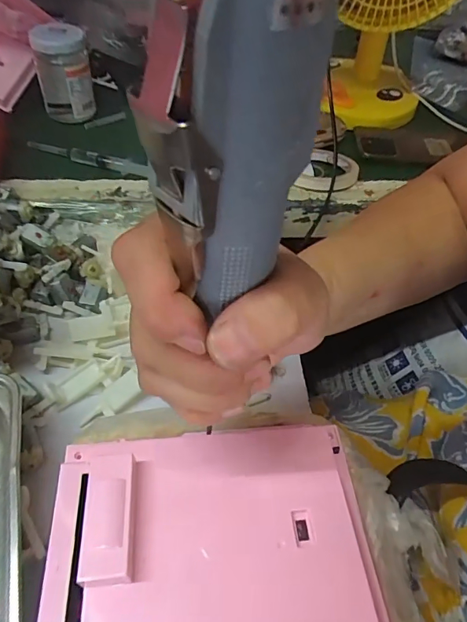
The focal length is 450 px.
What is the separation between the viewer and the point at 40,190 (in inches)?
17.77

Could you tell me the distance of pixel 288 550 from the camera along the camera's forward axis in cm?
21.8

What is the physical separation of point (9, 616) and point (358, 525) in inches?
6.90

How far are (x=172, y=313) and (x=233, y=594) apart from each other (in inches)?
5.62

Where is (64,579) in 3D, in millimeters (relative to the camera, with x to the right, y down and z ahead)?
(-78, 125, 208)

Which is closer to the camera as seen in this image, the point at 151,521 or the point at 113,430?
the point at 151,521

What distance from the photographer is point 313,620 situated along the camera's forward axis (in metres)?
0.20

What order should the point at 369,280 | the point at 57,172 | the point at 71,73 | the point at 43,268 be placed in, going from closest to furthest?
the point at 369,280 → the point at 43,268 → the point at 71,73 → the point at 57,172

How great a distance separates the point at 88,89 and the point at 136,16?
348mm

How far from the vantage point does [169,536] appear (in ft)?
0.72

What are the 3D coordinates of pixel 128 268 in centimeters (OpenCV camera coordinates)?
(-3.4, -1.4, 14.6)

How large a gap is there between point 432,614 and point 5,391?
0.30m

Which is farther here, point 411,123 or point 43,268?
point 411,123

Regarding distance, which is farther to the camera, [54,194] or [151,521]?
[54,194]

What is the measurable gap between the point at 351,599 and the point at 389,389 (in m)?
0.70

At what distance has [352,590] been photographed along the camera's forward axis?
211 millimetres

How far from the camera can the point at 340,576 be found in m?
0.21

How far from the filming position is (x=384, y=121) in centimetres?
61.0

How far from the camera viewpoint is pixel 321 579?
0.21 m

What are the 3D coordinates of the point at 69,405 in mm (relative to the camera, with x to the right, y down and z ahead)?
(-118, 68, 324)

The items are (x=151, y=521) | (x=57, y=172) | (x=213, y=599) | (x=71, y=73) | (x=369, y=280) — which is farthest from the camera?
(x=57, y=172)

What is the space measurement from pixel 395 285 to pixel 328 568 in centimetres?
16.7

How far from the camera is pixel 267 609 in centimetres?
20.1
